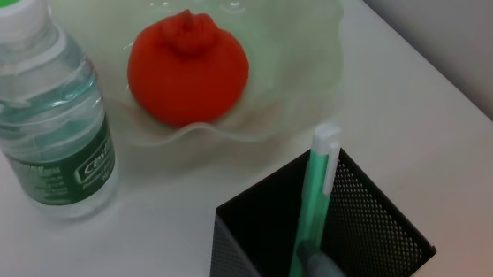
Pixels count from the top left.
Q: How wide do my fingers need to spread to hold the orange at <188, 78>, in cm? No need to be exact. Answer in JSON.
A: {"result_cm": 8}
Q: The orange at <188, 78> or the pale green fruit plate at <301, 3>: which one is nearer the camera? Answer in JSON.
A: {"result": "orange"}
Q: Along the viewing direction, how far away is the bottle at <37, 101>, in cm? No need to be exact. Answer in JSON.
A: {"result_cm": 26}
